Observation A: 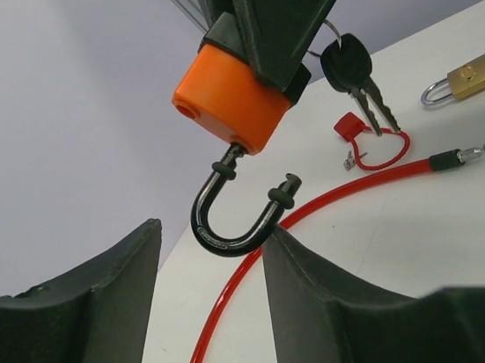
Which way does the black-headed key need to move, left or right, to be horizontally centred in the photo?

left

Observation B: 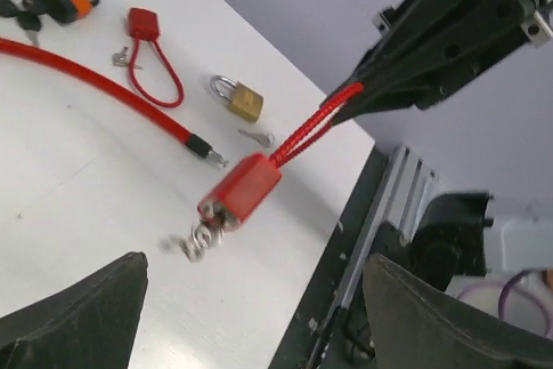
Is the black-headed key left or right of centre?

left

